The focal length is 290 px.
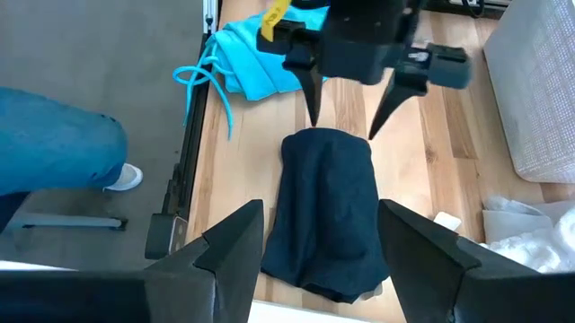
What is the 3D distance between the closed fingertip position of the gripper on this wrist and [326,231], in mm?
228

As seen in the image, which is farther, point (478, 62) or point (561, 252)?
point (478, 62)

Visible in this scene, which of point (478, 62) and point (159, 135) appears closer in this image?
point (478, 62)

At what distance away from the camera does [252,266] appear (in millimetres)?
88

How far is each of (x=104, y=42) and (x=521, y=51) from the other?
165.8 cm

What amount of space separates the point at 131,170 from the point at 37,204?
0.38 metres

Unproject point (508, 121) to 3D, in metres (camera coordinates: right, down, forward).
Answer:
(0.331, -0.063, 0.442)

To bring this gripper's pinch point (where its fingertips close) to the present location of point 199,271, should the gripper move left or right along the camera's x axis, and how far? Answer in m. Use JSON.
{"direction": "left", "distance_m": 0.029}

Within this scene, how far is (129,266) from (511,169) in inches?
46.93

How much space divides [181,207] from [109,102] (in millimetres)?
1233

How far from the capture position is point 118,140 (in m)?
0.72

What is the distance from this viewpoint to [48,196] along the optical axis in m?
1.14

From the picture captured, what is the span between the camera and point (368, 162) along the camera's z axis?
0.36 meters

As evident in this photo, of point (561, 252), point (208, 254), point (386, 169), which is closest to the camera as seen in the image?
point (208, 254)

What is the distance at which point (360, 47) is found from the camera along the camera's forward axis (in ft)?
0.62

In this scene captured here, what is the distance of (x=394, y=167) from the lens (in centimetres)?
41.1

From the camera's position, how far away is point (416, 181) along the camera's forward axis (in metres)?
0.41

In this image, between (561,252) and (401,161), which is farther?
(401,161)

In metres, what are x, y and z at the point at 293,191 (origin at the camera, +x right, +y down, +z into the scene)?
(0.002, 0.036, 0.362)

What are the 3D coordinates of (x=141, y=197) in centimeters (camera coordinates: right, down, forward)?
(-60.9, 14.2, 117.5)

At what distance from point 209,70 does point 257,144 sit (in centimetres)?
13.0

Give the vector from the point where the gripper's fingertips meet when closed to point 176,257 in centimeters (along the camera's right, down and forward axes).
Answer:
(-3.6, 0.2, -4.6)

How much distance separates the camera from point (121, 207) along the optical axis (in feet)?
3.78

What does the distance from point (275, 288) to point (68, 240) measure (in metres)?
1.12

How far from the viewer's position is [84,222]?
103.3 cm

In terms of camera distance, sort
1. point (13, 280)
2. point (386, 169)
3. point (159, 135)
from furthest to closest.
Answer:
point (159, 135)
point (386, 169)
point (13, 280)

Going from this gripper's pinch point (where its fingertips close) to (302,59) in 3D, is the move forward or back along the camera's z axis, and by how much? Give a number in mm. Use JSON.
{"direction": "forward", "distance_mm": 154}
